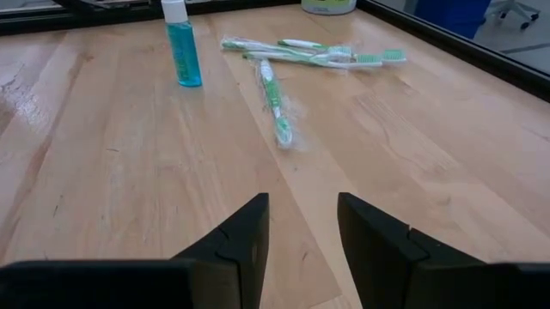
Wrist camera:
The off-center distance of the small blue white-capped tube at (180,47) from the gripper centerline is 0.11 meters to the left.
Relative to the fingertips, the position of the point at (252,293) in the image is lower.
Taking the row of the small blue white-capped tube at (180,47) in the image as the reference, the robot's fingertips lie below it.
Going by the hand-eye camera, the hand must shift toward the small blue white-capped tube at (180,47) up.
